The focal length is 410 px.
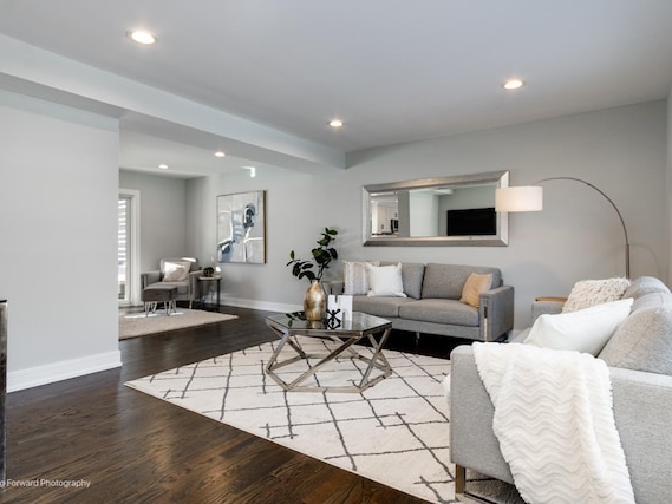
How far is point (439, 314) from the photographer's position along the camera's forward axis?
4166 mm

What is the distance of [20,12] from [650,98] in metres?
4.97

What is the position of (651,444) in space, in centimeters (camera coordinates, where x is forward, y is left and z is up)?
(127, -98, -60)

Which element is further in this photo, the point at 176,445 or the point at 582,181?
the point at 582,181

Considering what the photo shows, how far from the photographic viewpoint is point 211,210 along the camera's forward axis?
7.85 metres

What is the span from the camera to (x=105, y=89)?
3130mm

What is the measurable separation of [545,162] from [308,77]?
2785mm

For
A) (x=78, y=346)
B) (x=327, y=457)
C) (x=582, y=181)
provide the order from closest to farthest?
(x=327, y=457) < (x=78, y=346) < (x=582, y=181)

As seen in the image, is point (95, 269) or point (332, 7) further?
point (95, 269)

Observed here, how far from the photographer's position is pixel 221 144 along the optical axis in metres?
4.42

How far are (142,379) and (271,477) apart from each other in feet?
6.04

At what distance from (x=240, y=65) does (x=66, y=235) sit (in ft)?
6.42

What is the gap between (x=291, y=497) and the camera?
173 centimetres

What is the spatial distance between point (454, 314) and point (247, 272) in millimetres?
4200

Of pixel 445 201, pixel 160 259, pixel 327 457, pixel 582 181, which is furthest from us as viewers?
pixel 160 259

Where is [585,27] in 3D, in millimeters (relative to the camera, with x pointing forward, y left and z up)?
(2531, -1550, 1396)

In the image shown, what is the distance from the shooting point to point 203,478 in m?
1.87

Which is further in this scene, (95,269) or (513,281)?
(513,281)

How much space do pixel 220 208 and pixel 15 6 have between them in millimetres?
5411

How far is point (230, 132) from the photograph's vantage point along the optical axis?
4.18 m

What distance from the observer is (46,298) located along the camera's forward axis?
319 centimetres

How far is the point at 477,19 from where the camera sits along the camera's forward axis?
2423 mm

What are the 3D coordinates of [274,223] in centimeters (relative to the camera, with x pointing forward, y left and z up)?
(689, 104, 48)
